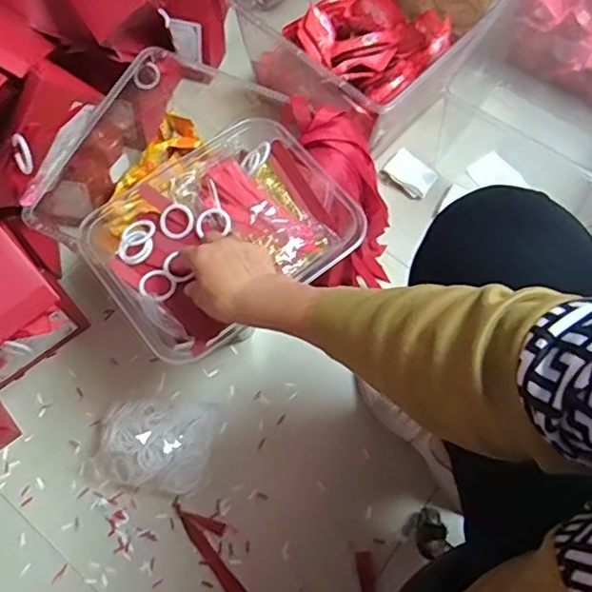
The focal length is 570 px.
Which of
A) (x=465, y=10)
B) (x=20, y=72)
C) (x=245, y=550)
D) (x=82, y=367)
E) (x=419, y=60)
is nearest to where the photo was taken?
(x=20, y=72)

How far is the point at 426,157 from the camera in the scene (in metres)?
0.933

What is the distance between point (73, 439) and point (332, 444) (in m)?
0.344

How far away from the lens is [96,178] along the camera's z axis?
0.806m

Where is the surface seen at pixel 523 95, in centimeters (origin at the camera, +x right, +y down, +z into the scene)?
(40.3, -35.4, 100.0)

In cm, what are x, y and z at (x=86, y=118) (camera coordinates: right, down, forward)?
(-25.4, -21.5, 68.4)

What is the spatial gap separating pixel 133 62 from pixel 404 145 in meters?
0.428

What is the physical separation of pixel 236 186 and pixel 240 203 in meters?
0.020

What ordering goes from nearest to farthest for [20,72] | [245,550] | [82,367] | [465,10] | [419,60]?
[20,72] → [245,550] → [82,367] → [419,60] → [465,10]

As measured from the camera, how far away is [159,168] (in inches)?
31.72

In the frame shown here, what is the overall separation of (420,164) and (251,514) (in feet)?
1.994

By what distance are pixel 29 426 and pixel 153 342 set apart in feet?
1.044

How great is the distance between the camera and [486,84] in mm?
1005

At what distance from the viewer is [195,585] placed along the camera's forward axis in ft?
2.259

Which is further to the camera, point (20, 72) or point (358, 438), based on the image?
point (358, 438)

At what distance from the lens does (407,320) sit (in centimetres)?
36.2

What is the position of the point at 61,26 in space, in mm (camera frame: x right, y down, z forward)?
(-287, -331, 693)

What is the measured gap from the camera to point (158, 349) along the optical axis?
55.0 cm

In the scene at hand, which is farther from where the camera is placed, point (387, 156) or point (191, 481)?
point (387, 156)

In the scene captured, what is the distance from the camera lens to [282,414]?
76.6 centimetres

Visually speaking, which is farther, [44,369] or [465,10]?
[465,10]

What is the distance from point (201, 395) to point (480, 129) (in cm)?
61.6

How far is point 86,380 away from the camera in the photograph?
780 millimetres
